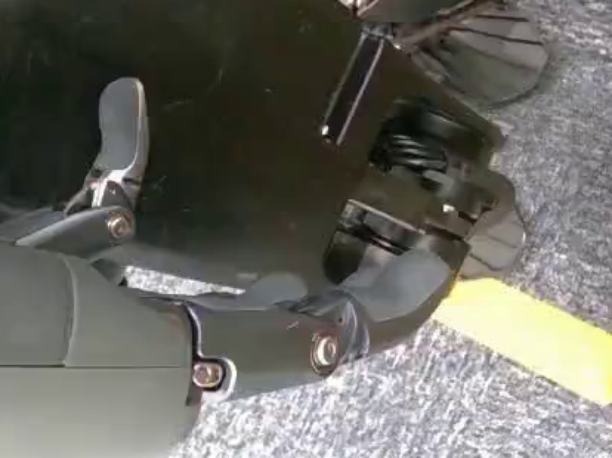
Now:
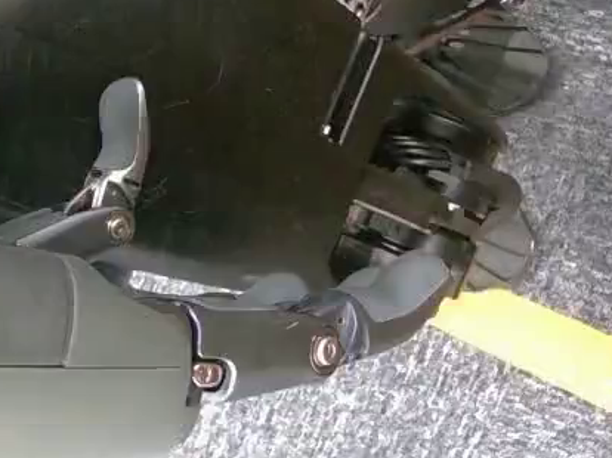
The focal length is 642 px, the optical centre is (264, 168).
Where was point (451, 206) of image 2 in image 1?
[446, 207]
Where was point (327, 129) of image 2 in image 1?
[325, 129]
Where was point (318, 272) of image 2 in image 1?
[313, 270]
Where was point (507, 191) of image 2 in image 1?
[502, 192]
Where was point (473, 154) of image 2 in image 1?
[469, 155]
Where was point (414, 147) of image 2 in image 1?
[411, 146]
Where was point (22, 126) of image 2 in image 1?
[21, 124]
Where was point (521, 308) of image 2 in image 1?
[510, 298]
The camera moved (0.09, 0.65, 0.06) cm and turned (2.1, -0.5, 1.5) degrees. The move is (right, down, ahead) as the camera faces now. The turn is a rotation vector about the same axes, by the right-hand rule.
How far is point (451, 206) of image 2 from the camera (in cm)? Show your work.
In image 1: (446, 207)
Lens distortion: small
Without the rotation = (446, 207) rotated by (-2.1, 0.5, -1.5) degrees = (454, 226)
Parallax in y = 226 − 206 = 20 px
Pixels from centre = 226 − 168 = 58 px
Depth = (focal length × move down − pixels from centre × move ahead) / parallax = (642 × 0.65 − 58 × 0.06) / 20 = (417.3 − 3.48) / 20 = 413.82 / 20 = 20.7 cm
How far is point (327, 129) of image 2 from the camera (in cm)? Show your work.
In image 1: (325, 129)
Lens distortion: small
Without the rotation = (325, 129) rotated by (-2.1, 0.5, -1.5) degrees = (330, 151)
Parallax in y = 151 − 129 = 22 px
Pixels from centre = 151 − 168 = -17 px
Depth = (focal length × move down − pixels from centre × move ahead) / parallax = (642 × 0.65 − (-17) × 0.06) / 22 = (417.3 − (-1.02)) / 22 = 418.32 / 22 = 19.0 cm
